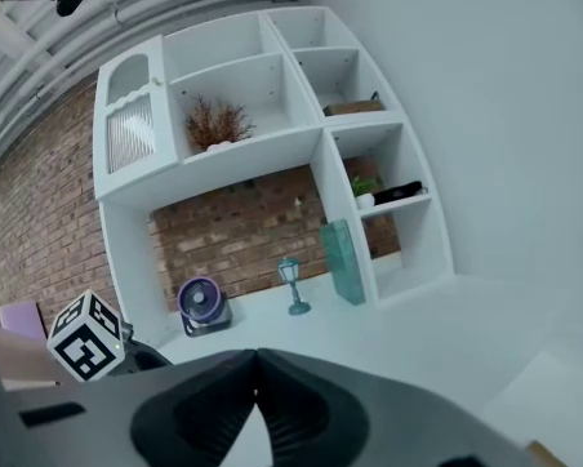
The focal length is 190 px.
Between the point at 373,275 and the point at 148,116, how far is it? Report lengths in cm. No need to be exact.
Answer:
79 cm.
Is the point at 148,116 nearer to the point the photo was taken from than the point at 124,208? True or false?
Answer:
True.
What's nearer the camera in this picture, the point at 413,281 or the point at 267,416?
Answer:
The point at 267,416.
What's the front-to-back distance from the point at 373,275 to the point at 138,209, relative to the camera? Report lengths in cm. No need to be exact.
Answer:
10 cm.
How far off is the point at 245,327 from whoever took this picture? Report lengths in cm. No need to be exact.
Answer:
57 cm.
